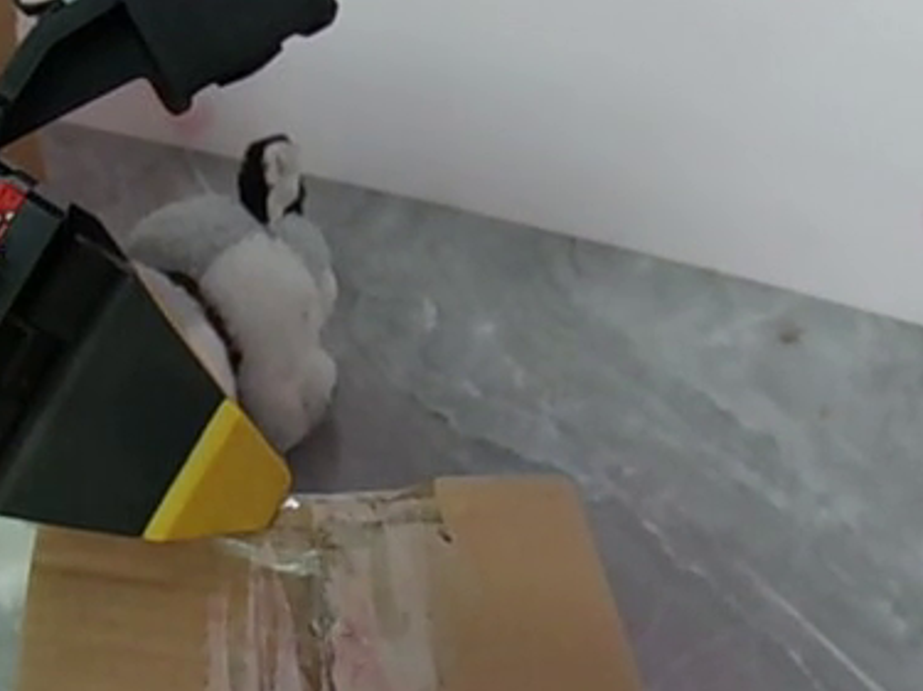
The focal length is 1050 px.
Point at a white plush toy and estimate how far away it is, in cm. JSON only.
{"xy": [235, 269], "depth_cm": 42.8}
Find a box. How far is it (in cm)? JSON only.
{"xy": [392, 643], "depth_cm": 21.5}
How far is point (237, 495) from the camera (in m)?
0.226
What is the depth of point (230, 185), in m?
0.634
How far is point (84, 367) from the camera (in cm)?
20.4
